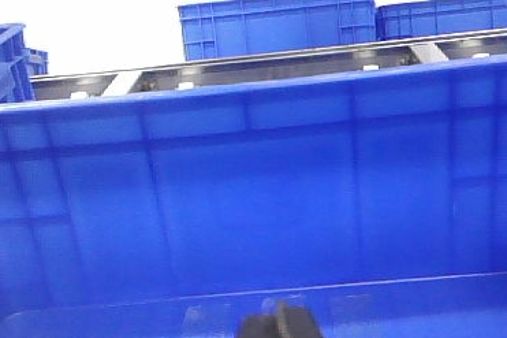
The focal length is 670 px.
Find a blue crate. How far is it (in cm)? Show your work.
Position in the image: (332, 17)
Edge pixels: (184, 33), (374, 13)
Span in the image = √((374 − 184)² + (33 − 13)²) = 191 px
Actual span ≈ 42.6 cm
Depth = focal length × actual span / span in the image = 670 × 42.6 / 191 = 149.4 cm
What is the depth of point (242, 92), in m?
0.44
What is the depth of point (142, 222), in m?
0.48
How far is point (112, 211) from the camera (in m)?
0.48
